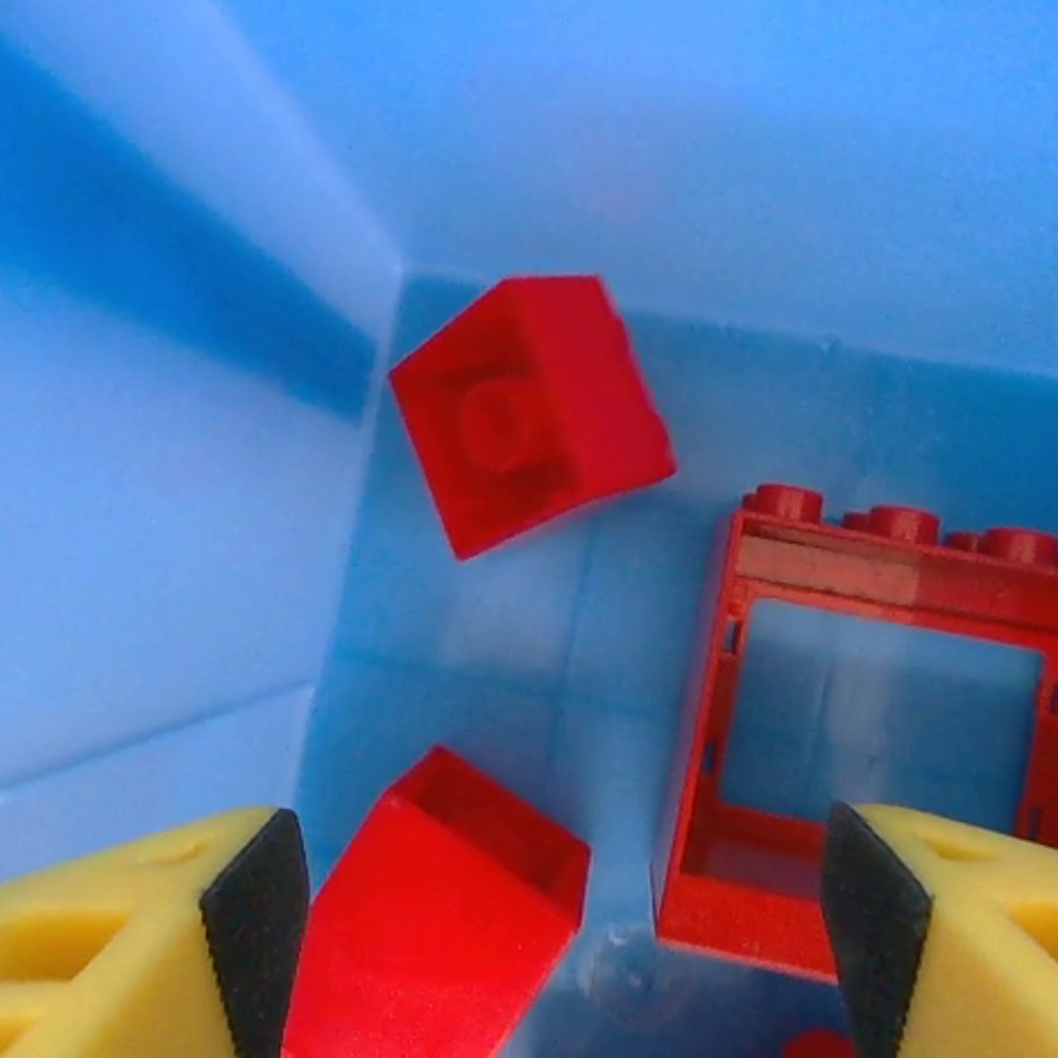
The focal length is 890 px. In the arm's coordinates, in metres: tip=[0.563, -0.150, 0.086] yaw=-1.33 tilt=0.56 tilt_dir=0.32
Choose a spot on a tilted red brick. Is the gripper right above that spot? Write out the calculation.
Tilted red brick: pixel (438, 911)
Where the gripper would land: (575, 762)
Offset right in the picture ≈ -0.017 m
Offset up in the picture ≈ -0.014 m
Picture right, in the arm's axes = (cos(yaw), sin(yaw)) = (cos(-1.33), sin(-1.33)) = (0.238, -0.971)
Picture up, in the arm's axes = (-sin(yaw), cos(yaw)) = (0.971, 0.238)
Move = offset right * picture right + offset up * picture up = -0.017 * (0.238, -0.971) + (-0.014) * (0.971, 0.238) = (-0.018, 0.013) m
Target = tip + move = (0.563, -0.150) + (-0.018, 0.013) = (0.545, -0.137) m
Distance to move = sqrt((-0.018)^2 + 0.013^2) = 0.022 m
Lined up (within 0.02 m)? 0.022 >= 0.02, so no
